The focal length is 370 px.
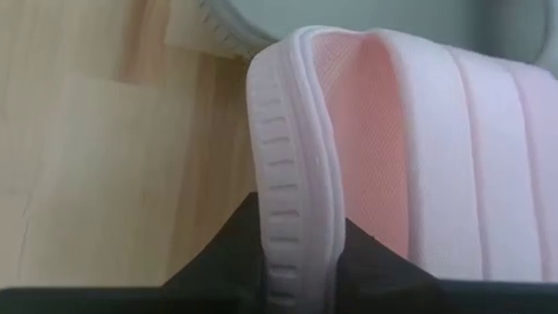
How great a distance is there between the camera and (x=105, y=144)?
0.180 m

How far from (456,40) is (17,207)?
0.717 ft

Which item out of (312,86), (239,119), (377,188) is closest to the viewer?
(312,86)

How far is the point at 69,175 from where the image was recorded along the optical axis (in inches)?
6.78

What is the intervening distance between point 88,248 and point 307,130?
0.471 feet

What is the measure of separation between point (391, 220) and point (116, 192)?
13.2 cm

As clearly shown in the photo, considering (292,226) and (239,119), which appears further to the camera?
(239,119)

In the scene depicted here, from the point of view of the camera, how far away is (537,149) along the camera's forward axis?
132 millimetres

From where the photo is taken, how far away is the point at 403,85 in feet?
0.408

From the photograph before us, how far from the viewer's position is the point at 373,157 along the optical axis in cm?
12.7

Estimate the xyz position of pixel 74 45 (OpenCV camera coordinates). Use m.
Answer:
(-0.105, -0.057, 0.178)

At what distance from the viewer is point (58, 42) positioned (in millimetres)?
176

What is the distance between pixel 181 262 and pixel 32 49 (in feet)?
0.428

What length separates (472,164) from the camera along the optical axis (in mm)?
125

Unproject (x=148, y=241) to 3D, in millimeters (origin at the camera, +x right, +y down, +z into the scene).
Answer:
(-66, 43, 184)

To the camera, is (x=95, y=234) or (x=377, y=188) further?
(x=95, y=234)

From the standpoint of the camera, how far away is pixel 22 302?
3.3 centimetres

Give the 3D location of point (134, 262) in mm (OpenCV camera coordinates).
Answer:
(-72, 52, 180)

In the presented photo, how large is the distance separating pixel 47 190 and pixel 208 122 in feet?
0.284

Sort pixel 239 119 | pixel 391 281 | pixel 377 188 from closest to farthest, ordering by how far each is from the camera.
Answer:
pixel 391 281, pixel 377 188, pixel 239 119

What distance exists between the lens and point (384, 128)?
0.416 feet

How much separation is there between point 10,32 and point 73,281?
0.125m

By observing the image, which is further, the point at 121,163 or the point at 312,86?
the point at 121,163
